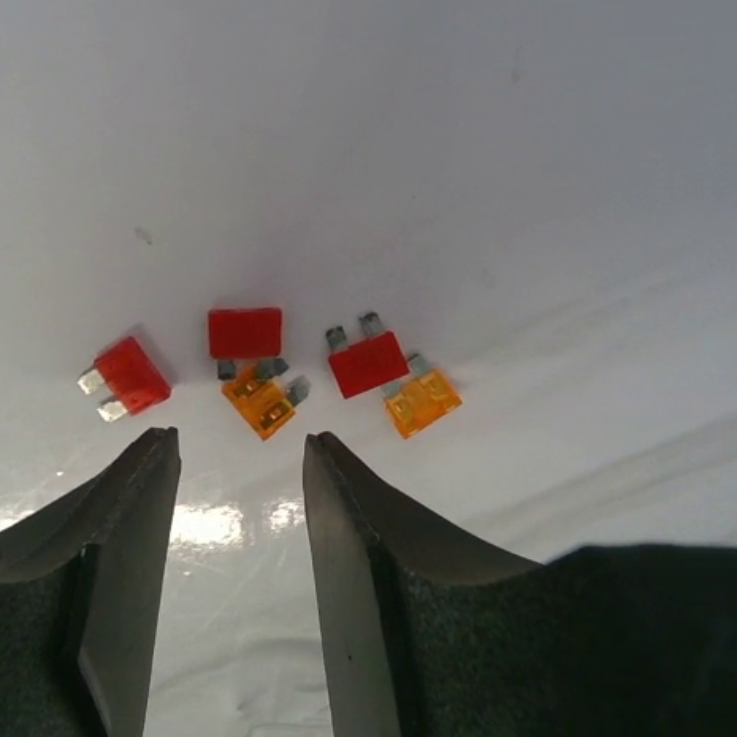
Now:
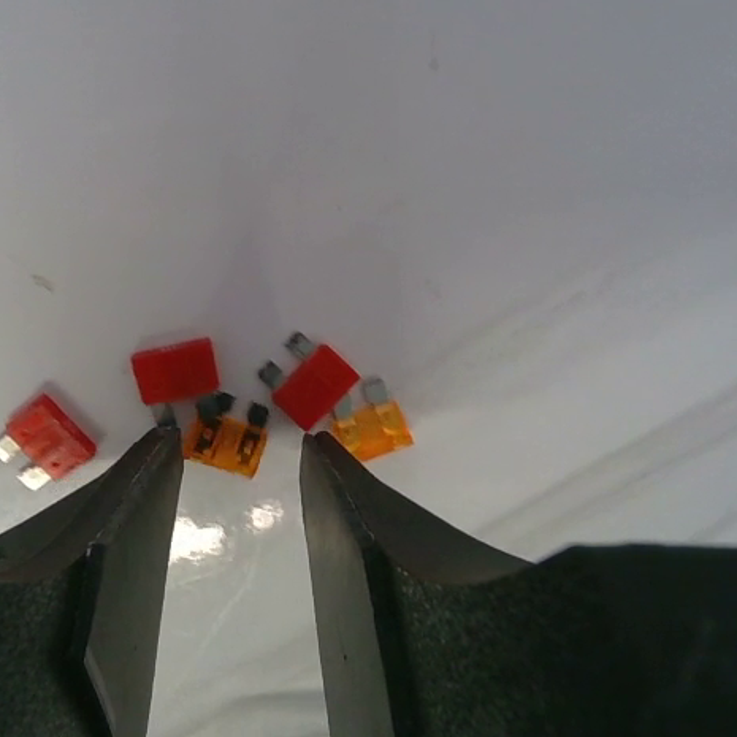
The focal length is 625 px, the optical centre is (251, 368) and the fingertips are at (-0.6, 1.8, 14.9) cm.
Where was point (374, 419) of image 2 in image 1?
[420, 389]
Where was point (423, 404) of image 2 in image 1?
[469, 384]
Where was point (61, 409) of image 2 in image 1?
[144, 352]
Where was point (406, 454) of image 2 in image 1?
[454, 419]
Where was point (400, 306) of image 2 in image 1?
[454, 294]
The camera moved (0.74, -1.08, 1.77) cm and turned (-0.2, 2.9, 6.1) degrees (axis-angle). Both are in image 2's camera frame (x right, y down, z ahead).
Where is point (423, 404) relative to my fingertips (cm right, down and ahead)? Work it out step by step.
Same point in image 1: (469, 384)
Lens distortion: small
Corrected for the turn = (469, 384) rotated by (0.2, -2.9, -6.1) degrees = (434, 360)
Disparity in y = 360 - 404 = -44 px
Pixels from centre = 360 - 368 = -8 px
Depth = (focal length * move down - pixels from centre * move ahead) / disparity = (625 * (-1.08) - (-8) * 1.77) / (-44) = (-675 - (-14.16)) / (-44) = -660.84 / (-44) = 15.0 cm
Right of the camera = (x - centre x) * depth / focal length = (423 - 251) * 15.0 / 625 = 4.1 cm
Down from the camera = (y - centre y) * depth / focal length = (404 - 368) * 15.0 / 625 = 0.9 cm
Offset = (right, down, depth) - fingertips = (4.1, 0.9, 15.0) - (-0.6, 1.8, 14.9) = (4.7, -0.9, 0.1) cm
Between the fingers? maybe
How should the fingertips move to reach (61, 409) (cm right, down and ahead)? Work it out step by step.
Same point in image 1: (144, 352)
Lens distortion: small
Corrected for the turn = (144, 352) rotated by (0.2, -2.9, -6.1) degrees = (110, 363)
Disparity in x = 110 - 61 = 49 px
Pixels from centre = 110 - 251 = -141 px
Depth = (focal length * move right - pixels from centre * move ahead) / disparity = (625 * 0.74 - (-141) * 1.77) / 49 = (462.5 - (-249.57)) / 49 = 712.07 / 49 = 14.5 cm
Right of the camera = (x - centre x) * depth / focal length = (61 - 251) * 14.5 / 625 = -4.4 cm
Down from the camera = (y - centre y) * depth / focal length = (409 - 368) * 14.5 / 625 = 1.0 cm
Offset = (right, down, depth) - fingertips = (-4.4, 1.0, 14.5) - (-0.6, 1.8, 14.9) = (-3.8, -0.8, -0.4) cm
Between the fingers? maybe
